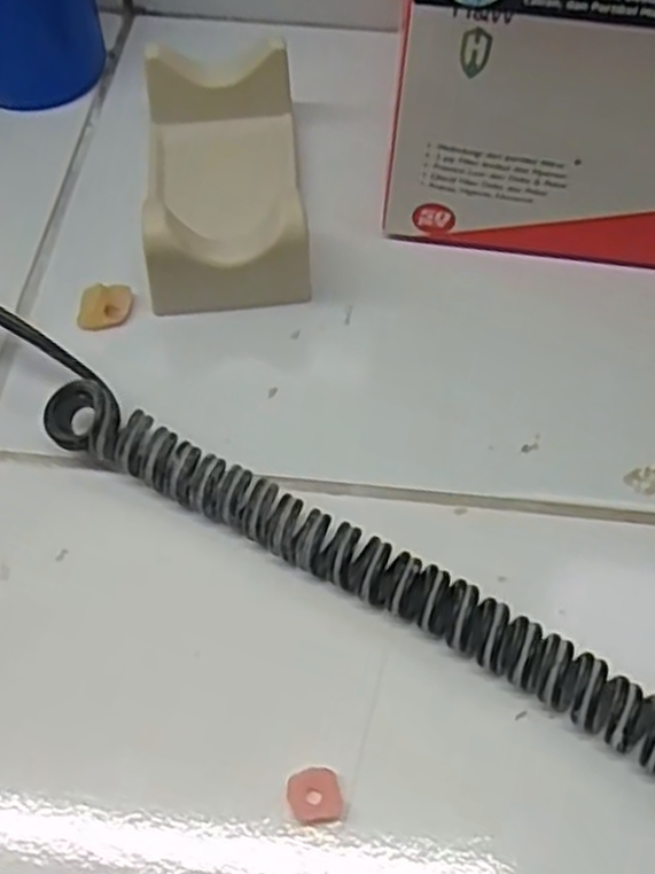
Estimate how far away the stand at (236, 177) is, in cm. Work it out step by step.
Edge pixels: (168, 47), (186, 314)
Real size ≈ 7.9 cm
Size in pixels = √((186 − 168)² + (314 − 47)²) = 268 px
Focal length ≈ 890 px
Depth = focal length × real size / size in pixels = 890 × 7.9 / 268 = 26.2 cm
